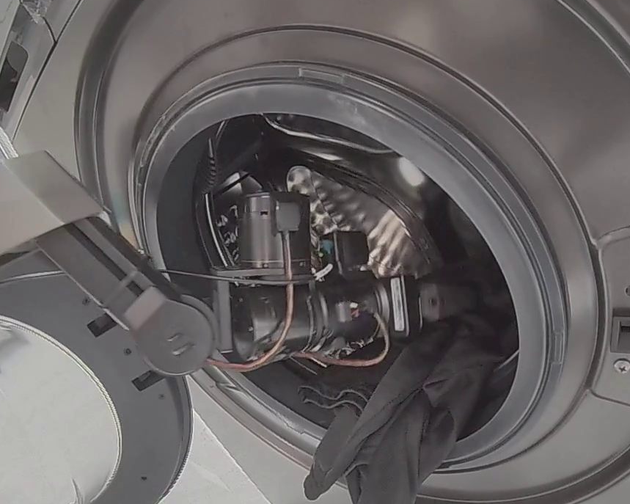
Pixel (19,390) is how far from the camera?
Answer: 31.6 centimetres
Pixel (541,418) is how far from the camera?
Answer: 19.6 centimetres
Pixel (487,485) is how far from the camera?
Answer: 25.2 centimetres
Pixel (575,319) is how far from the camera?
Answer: 16.2 centimetres
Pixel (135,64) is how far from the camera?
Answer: 21.3 centimetres
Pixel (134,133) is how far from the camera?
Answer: 25.2 centimetres
